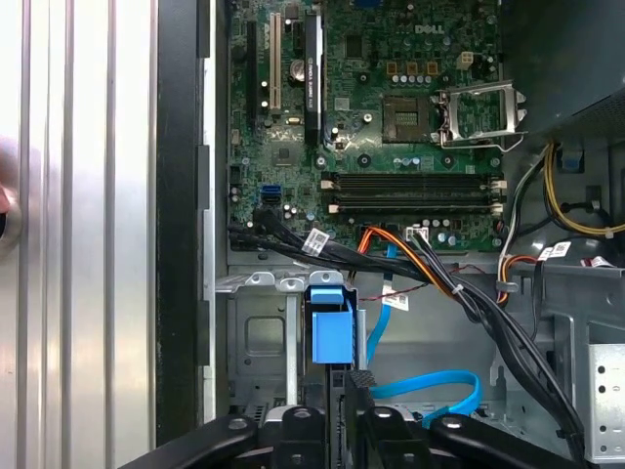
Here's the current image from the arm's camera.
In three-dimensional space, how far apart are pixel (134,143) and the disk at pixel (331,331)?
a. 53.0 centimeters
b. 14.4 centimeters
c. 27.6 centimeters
c
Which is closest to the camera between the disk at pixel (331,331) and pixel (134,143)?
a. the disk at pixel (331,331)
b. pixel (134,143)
a
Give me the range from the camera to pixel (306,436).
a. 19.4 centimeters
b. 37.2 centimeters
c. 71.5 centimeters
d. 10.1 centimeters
d
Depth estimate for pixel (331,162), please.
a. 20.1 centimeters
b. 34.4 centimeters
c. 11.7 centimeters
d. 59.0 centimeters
b
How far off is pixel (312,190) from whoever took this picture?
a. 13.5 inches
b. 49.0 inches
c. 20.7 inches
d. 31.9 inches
a
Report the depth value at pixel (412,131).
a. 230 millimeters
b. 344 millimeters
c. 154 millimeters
b
